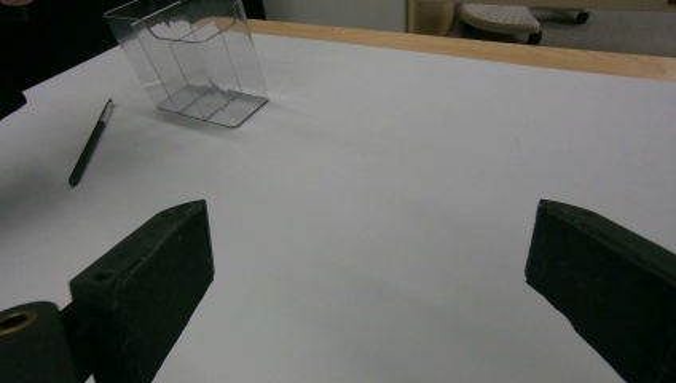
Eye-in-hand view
Query: camera to pixel (78, 125) distance pls
Say it as you would aloud.
Result: three hundred eighty-four millimetres
Query: How far does pixel (563, 152) sit from pixel (78, 125)? Say it as you would aloud.
Result: four hundred seventy-eight millimetres
Query: Depth ordering question: pixel (641, 216) in front of pixel (364, 353) relative to the camera? Yes or no?
Result: no
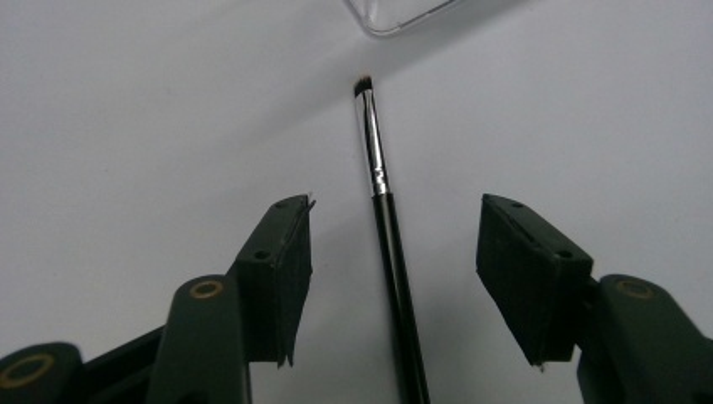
Query: camera to pixel (475, 96) distance pls
Say it as you would aloud.
Result: one hundred forty-one millimetres
Query: How far does pixel (295, 143) sit from pixel (126, 233)? Say it as you would aloud.
Result: seventy millimetres
Query: Depth ordering question: pixel (295, 143) in front of pixel (261, 329) relative to the camera? Yes or no?
Result: no
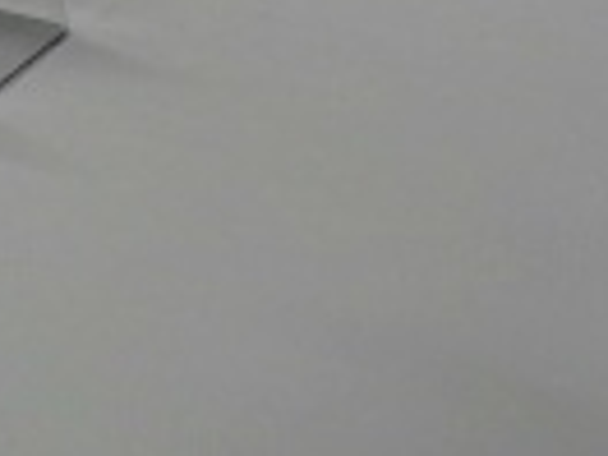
Query: camera to pixel (310, 117) distance pls
Say it as you would aloud.
Result: three hundred twenty-four millimetres
Query: How far does pixel (126, 177) sit from pixel (16, 389)? Say it as you would aloud.
Result: eighty-five millimetres
Query: Depth ordering question: pixel (80, 329) in front of pixel (458, 11) relative to the camera? Yes or no?
Result: yes
